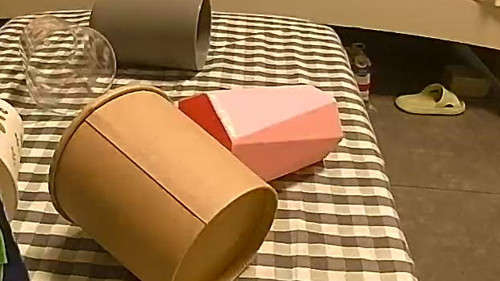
The brown paper cup at (139, 175) and the grey tube at (152, 29) are 9 inches apart.
To grasp the brown paper cup at (139, 175), the gripper must open about 3 inches.
Comparing how far the brown paper cup at (139, 175) and the grey tube at (152, 29) are from the camera, the farther is the grey tube.
